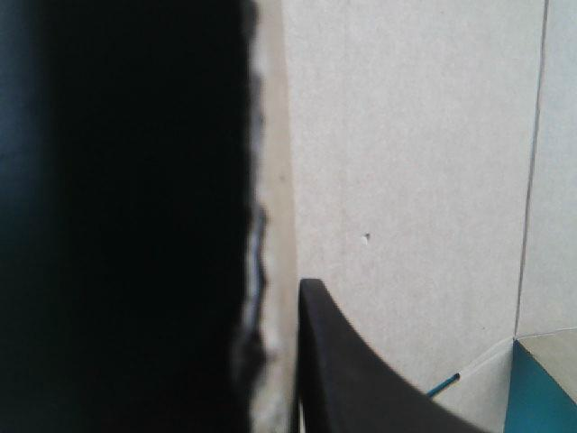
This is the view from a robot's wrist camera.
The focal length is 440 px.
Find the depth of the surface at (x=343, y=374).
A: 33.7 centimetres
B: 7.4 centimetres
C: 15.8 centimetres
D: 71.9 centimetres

B

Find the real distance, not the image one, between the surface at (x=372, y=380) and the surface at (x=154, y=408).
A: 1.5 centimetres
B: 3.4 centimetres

B

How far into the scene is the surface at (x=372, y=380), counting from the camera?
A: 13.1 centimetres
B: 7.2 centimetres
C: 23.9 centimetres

B

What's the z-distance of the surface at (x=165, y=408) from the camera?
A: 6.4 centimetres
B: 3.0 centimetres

A

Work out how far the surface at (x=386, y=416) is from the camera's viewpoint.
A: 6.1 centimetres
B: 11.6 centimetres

A

